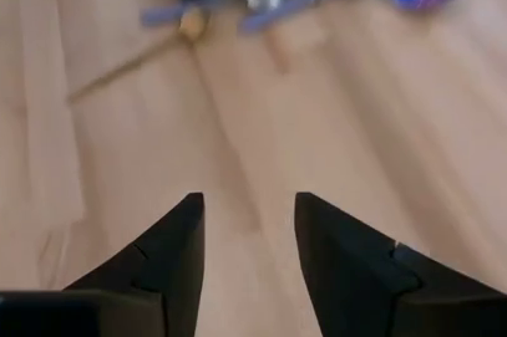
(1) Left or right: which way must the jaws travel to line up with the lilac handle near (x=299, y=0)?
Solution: Right
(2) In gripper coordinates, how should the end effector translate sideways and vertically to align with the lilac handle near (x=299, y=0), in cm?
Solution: Right 7.8 cm, then up 4.1 cm
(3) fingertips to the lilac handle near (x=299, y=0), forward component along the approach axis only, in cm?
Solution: Approx. 37.3 cm
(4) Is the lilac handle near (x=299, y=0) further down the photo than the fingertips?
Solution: No
